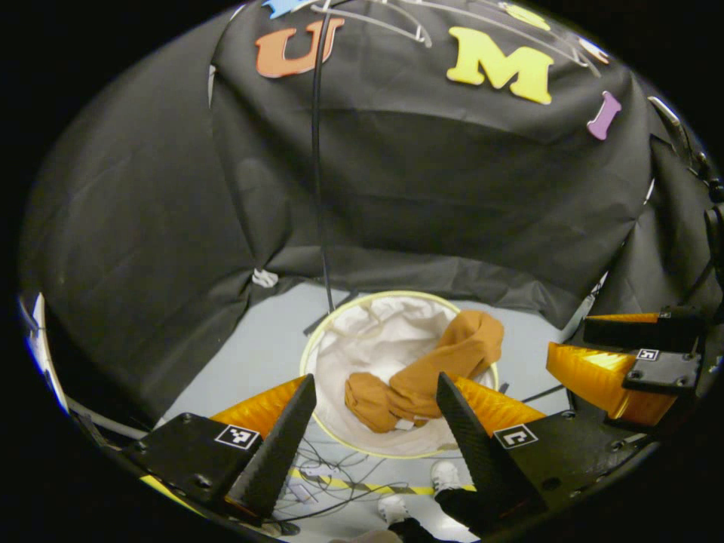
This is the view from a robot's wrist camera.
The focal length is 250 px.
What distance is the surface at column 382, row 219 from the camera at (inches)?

32.7 inches

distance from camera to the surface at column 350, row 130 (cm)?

60.3 centimeters

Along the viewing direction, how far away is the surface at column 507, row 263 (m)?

0.839 meters

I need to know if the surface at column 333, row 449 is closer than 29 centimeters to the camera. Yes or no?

no

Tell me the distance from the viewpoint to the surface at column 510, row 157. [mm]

543 millimeters

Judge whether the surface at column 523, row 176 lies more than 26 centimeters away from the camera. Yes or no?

yes

